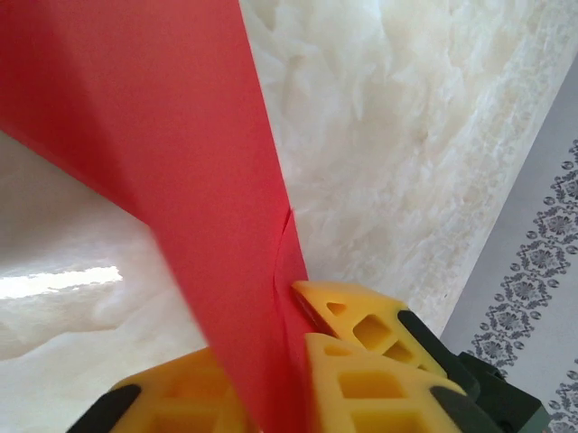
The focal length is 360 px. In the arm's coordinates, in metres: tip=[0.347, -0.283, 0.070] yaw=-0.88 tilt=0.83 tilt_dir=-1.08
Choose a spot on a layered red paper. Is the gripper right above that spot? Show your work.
Layered red paper: at (135, 94)
Where the gripper would land: (177, 260)
Offset right in the image ≈ -0.003 m
Offset up in the image ≈ 0.057 m
Image right, in the arm's axes = (cos(yaw), sin(yaw)) = (cos(-0.88), sin(-0.88)) = (0.637, -0.771)
Image up, in the arm's axes = (-sin(yaw), cos(yaw)) = (0.771, 0.637)
Move = offset right · image right + offset up · image up = -0.003 · (0.637, -0.771) + 0.057 · (0.771, 0.637) = (0.042, 0.039) m
Target = tip + move = (0.347, -0.283) + (0.042, 0.039) = (0.389, -0.244) m
Length of the move = √(0.042² + 0.039²) = 0.057 m
Lined up (within 0.02 m)? 0.057 ≥ 0.02, so no
